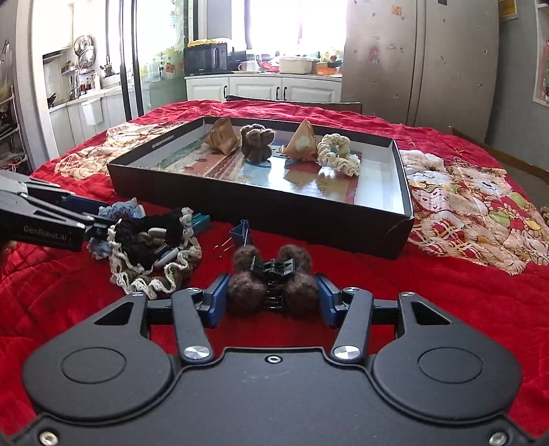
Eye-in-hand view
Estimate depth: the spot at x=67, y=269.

6in.

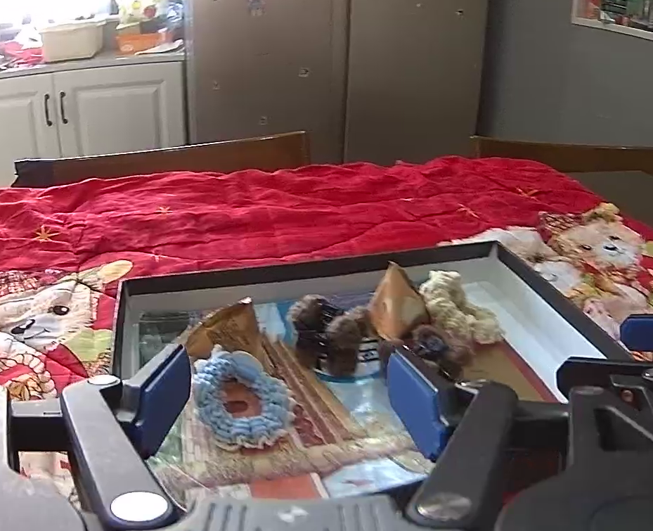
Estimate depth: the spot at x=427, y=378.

5in.

